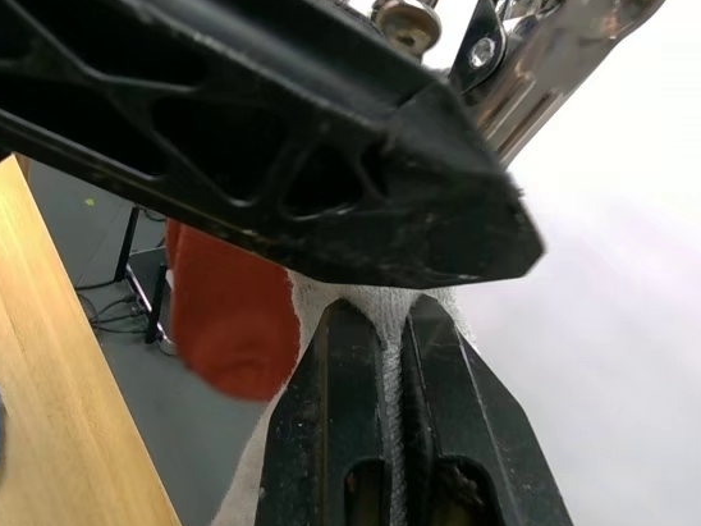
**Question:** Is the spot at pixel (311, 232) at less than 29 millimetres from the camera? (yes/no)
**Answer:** No

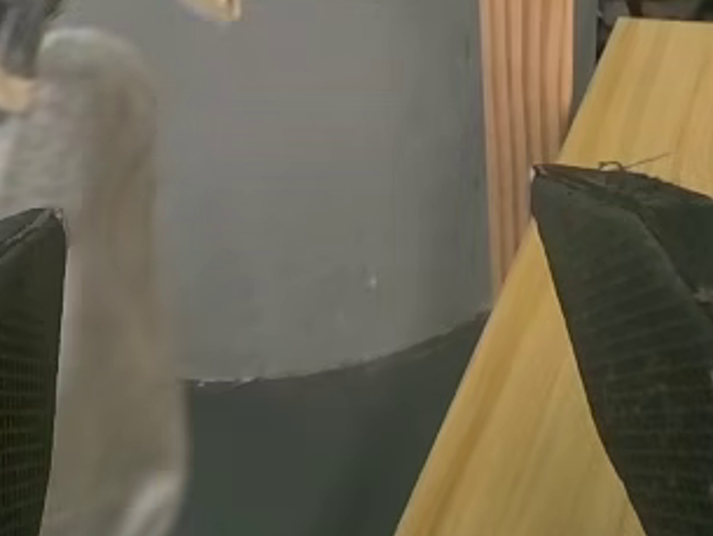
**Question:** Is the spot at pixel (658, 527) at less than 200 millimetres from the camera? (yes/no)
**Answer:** Yes

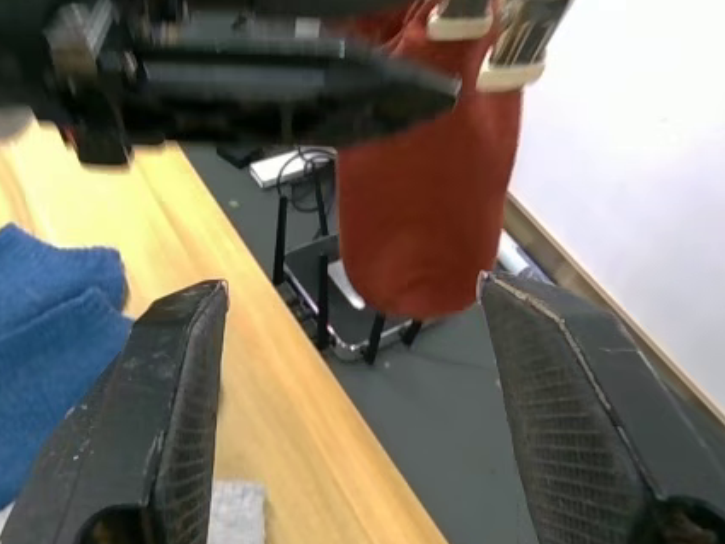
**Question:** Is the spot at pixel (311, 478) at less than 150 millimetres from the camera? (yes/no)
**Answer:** No

